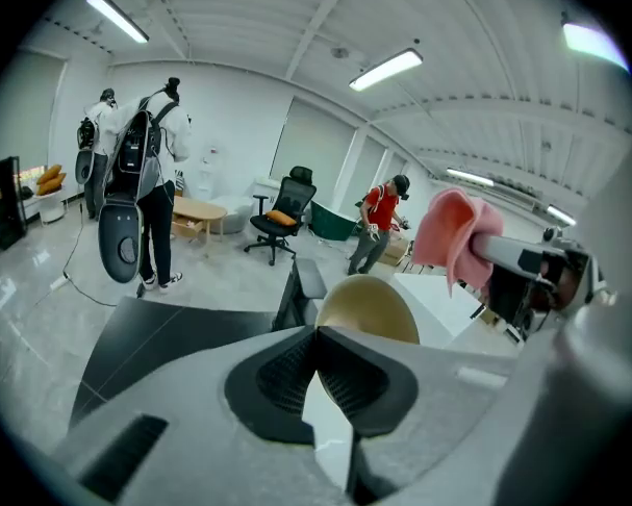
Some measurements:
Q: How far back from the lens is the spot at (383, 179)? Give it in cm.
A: 377.8 centimetres.
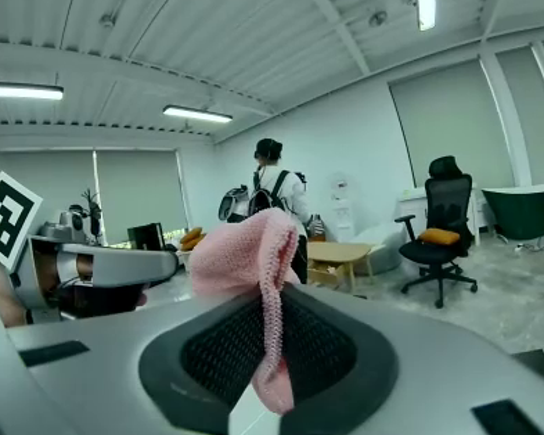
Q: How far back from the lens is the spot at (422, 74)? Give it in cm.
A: 226.6 centimetres.
